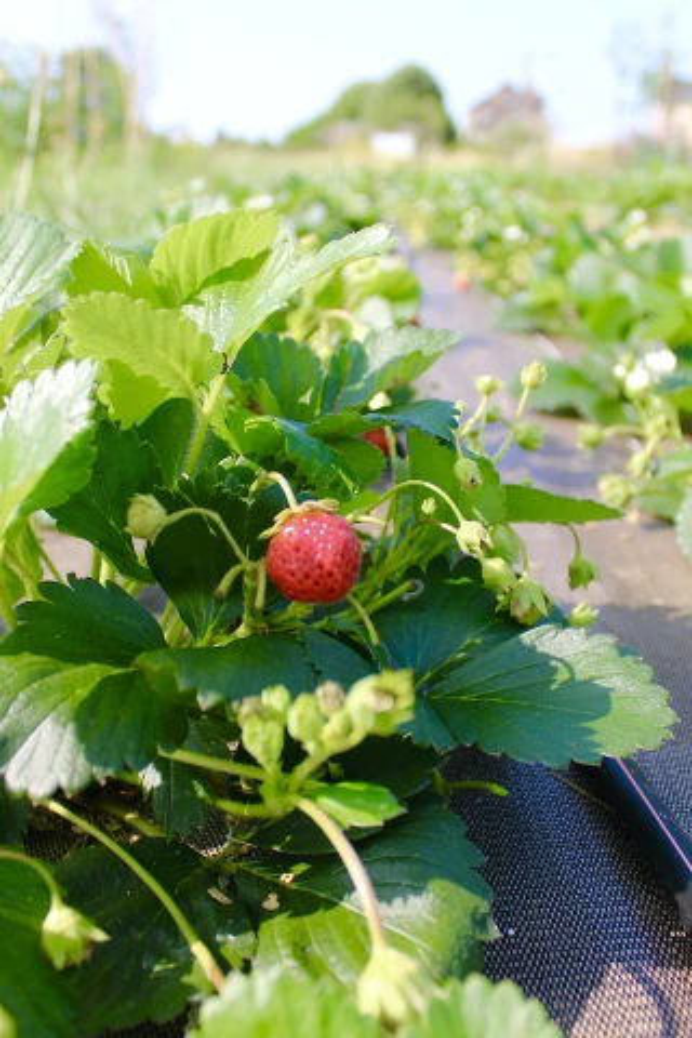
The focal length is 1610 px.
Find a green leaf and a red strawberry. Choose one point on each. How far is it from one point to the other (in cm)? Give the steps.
Green leaf: pixel (403, 894), depth ≈ 41.3 cm
Red strawberry: pixel (314, 556), depth ≈ 41.2 cm
Gap in the image plane ≈ 9.0 cm
Depth gap = 41.3 - 41.2 = 0.1 cm
Distance = √(gap in the image plane² + depth gap²) = √(9.0² + 0.1²) = 9.0 cm
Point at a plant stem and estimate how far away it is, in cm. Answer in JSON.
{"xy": [154, 889], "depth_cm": 41.1}
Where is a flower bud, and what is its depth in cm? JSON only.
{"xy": [392, 987], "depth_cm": 34.9}
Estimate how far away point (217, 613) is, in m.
0.453
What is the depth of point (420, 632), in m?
0.495
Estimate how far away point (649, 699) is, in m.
0.454
